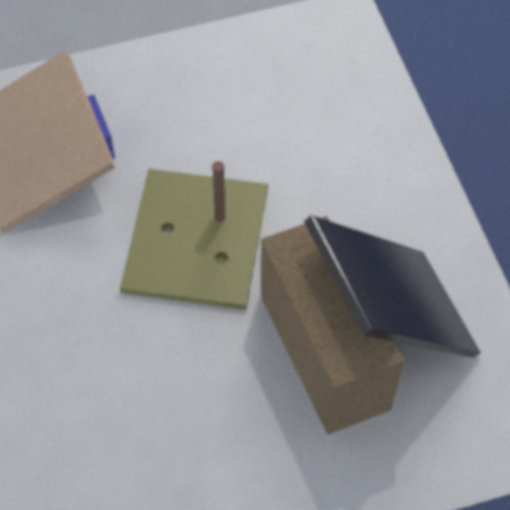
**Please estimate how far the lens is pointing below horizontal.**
58 degrees

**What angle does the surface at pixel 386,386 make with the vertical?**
0 degrees

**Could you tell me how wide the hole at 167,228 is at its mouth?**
11 mm

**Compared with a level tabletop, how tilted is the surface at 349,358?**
0 degrees

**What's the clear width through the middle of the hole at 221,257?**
11 mm

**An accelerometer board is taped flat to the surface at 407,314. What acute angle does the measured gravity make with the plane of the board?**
43 degrees

